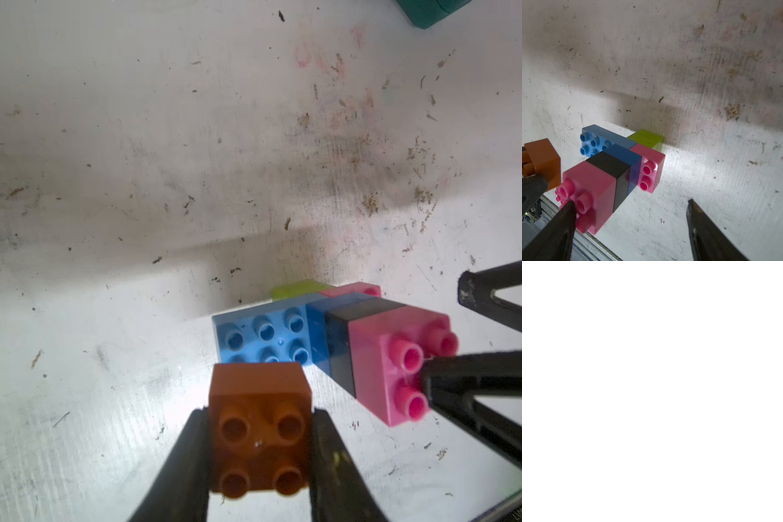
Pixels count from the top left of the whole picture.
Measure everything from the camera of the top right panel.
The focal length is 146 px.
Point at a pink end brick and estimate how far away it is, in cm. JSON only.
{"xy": [591, 180], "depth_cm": 9.9}
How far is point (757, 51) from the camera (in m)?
0.120
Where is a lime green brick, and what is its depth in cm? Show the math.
Location: (647, 137)
Edges: (633, 133), (659, 143)
Size in the image = sqrt((659 - 633)^2 + (143 - 133)^2) = 28 px
Physical size ≈ 3.3 cm
Depth = focal length * physical size / size in the image = 146 * 3.3 / 28 = 17.2 cm
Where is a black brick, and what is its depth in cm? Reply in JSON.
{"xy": [611, 166], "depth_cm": 11.5}
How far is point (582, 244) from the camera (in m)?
0.333
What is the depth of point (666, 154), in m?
0.182
